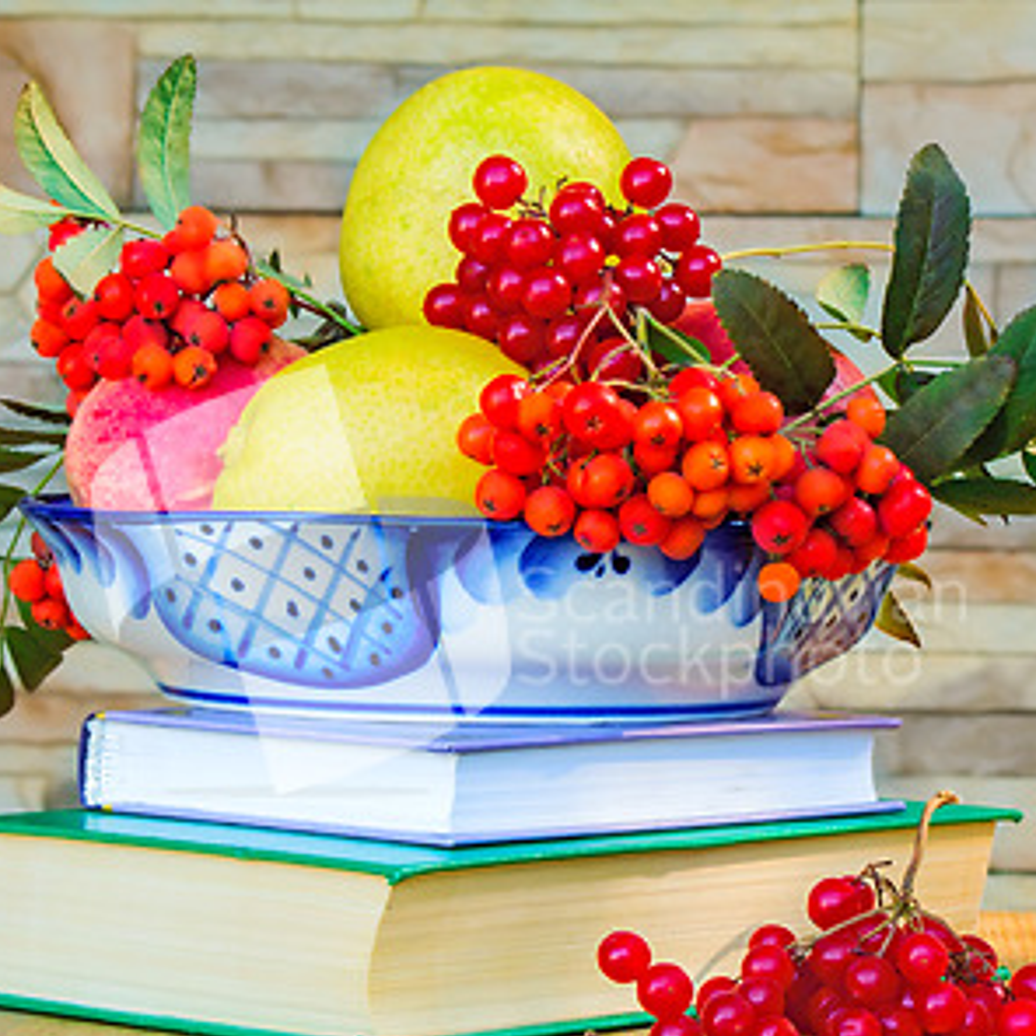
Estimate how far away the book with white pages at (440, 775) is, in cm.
113.6
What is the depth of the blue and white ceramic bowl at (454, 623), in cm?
113.0
